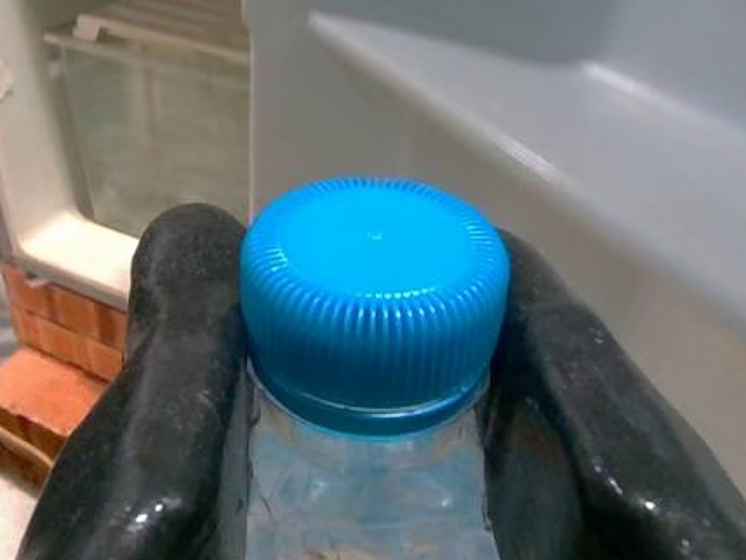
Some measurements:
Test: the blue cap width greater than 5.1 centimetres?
Nope
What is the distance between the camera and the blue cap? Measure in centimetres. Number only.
6.9
